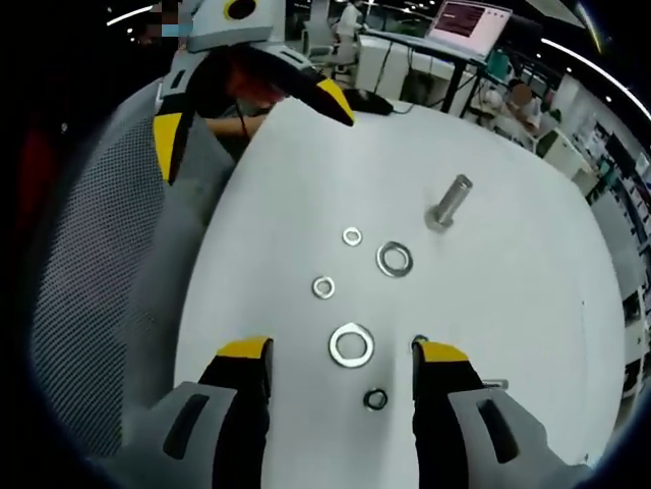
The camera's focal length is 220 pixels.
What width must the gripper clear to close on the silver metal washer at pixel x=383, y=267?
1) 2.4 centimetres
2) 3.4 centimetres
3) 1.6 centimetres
2
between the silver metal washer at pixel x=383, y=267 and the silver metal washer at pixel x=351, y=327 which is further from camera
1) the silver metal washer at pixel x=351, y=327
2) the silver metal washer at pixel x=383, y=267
2
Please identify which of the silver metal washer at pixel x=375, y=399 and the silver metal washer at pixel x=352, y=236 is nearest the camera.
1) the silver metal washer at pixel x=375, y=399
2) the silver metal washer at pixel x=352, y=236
1
